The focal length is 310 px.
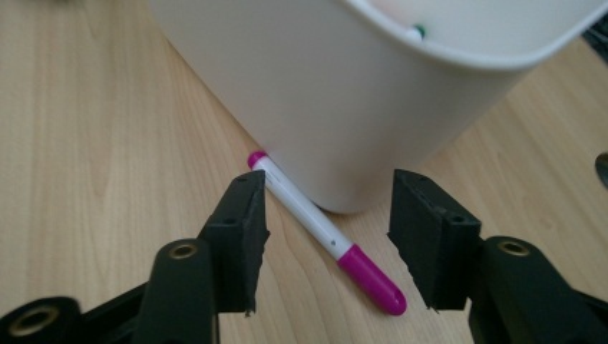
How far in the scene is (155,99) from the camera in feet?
0.765

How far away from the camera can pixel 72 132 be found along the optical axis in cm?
21.3

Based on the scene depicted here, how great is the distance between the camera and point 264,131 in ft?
0.622

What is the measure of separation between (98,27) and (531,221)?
0.377m

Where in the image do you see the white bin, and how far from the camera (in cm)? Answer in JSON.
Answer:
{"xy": [344, 93], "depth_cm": 10.8}

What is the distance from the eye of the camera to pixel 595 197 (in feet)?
0.820

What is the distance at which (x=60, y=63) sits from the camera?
9.30 inches

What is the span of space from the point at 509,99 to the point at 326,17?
266mm

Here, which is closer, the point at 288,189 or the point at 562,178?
the point at 288,189

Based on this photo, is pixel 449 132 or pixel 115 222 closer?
pixel 449 132

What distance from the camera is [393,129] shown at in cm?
10.9

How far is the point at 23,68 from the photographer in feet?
0.755

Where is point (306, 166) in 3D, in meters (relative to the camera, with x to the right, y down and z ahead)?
(0.002, -0.003, 0.173)

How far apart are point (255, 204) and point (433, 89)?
0.059 m

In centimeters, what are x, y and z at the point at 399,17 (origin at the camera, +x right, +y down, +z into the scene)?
(8.5, -13.7, 27.2)

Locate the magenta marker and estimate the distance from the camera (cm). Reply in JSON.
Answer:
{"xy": [326, 234], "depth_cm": 19.0}

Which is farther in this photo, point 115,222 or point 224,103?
point 224,103

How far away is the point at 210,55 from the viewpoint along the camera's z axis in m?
0.189

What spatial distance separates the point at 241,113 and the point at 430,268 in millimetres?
159
